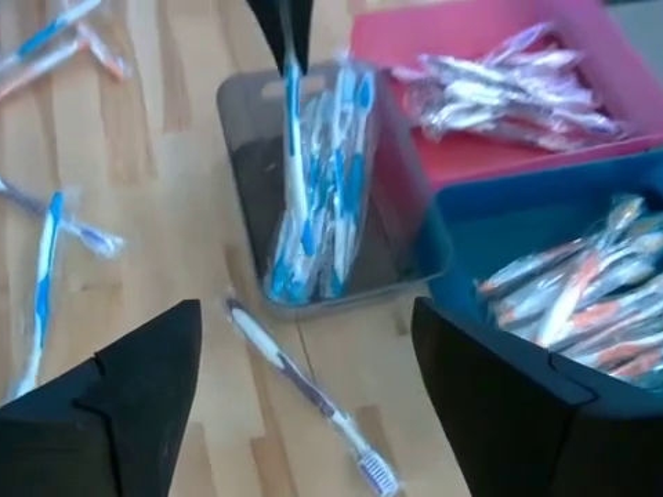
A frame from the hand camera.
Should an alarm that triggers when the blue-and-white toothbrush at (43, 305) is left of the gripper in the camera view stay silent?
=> no
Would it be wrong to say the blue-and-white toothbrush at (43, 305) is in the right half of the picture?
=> yes
